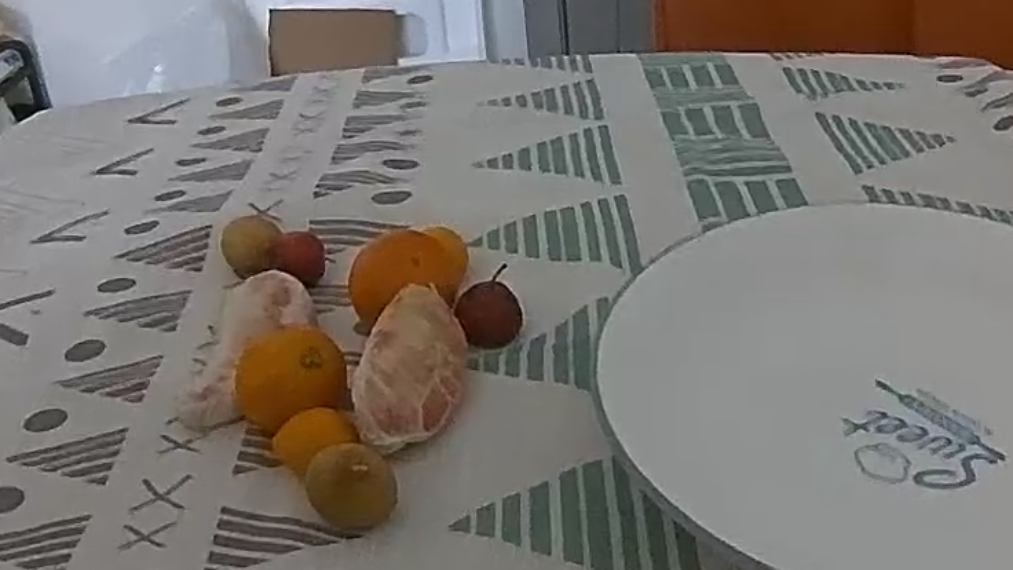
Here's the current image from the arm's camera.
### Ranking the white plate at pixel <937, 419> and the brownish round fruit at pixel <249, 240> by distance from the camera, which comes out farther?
the brownish round fruit

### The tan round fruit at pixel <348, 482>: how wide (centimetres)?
2.6 centimetres

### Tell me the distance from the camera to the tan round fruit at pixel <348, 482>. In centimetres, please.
30.5 centimetres

